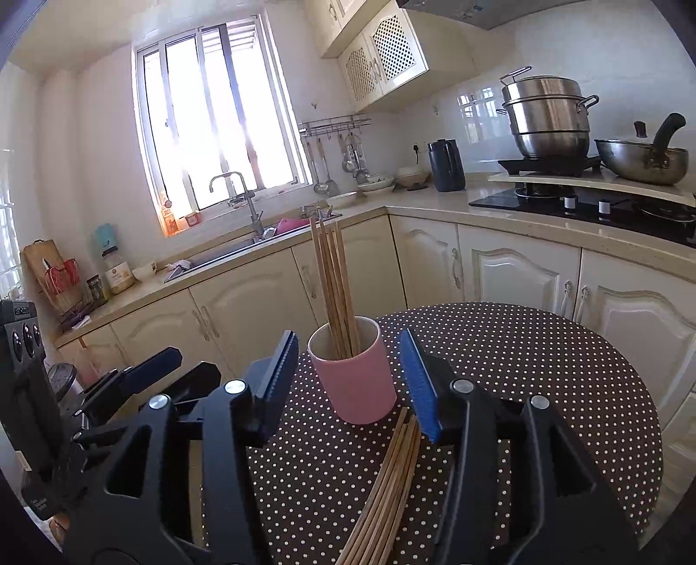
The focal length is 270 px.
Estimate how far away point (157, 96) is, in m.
1.11
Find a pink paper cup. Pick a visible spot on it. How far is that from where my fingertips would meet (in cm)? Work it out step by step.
Where the fingertips would meet: at (351, 340), depth ≈ 12.9 cm
Pink paper cup: at (359, 385), depth ≈ 25.4 cm
Forward = object depth - fingertip depth = 25.4 - 12.9 = 12.5 cm
Right of the fingertips ≈ 0.9 cm
Down from the fingertips ≈ 8.4 cm
Distance = sqrt(forward^2 + right^2 + down^2) = sqrt(12.5^2 + 0.9^2 + 8.4^2) = 15.1 cm
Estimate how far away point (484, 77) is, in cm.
91.6
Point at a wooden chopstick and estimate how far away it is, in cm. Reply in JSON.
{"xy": [392, 448], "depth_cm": 23.6}
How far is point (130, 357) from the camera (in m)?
0.81
